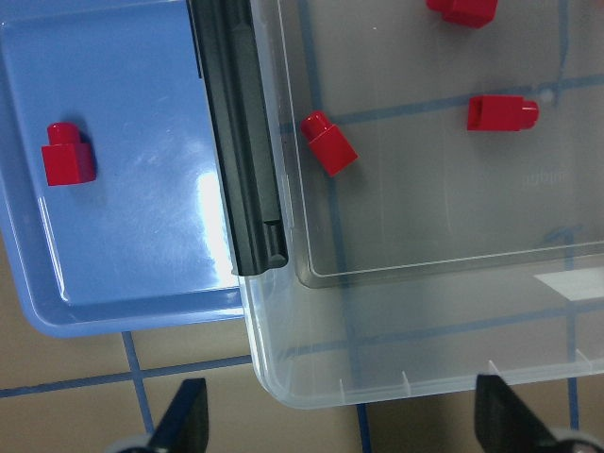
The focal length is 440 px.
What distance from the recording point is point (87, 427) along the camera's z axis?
0.494 m

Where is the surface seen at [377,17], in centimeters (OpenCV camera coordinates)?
(6.6, -19.4, 40.6)

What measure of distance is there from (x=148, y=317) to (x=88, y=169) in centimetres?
15.8

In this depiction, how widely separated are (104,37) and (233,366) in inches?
14.03

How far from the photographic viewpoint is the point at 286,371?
0.315 meters

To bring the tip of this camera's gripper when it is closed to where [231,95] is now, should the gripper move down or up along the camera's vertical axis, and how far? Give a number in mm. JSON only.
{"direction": "up", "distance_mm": 136}

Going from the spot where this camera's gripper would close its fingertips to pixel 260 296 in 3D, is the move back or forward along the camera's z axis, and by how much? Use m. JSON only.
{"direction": "forward", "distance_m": 0.128}

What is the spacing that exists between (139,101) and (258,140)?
21.3cm

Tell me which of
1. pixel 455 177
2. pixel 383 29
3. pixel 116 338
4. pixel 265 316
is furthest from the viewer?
pixel 116 338

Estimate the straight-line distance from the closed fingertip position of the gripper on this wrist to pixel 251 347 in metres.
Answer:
0.150

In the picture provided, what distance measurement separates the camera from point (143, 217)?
444mm

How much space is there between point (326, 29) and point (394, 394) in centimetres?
32.2

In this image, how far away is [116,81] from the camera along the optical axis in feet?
1.369

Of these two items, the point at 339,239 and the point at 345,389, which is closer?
the point at 345,389

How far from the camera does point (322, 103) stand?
42.2cm

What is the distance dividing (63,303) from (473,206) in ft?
1.433

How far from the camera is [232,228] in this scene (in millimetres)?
276

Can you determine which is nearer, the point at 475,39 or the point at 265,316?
the point at 265,316

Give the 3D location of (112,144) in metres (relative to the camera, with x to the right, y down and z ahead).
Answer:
(-0.190, -0.080, 0.430)

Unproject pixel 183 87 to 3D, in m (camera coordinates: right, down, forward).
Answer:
(-0.118, -0.133, 0.420)

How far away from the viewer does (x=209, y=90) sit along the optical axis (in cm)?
25.7

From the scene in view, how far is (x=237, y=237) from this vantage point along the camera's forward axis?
0.906 feet

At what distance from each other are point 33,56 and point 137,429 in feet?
1.336

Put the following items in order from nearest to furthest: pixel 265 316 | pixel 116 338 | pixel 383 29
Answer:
1. pixel 265 316
2. pixel 383 29
3. pixel 116 338

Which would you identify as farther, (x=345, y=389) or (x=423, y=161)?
(x=423, y=161)

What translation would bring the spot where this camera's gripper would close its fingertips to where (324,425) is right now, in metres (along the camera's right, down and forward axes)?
(0.009, 0.168, 0.335)

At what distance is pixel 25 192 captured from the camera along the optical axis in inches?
16.86
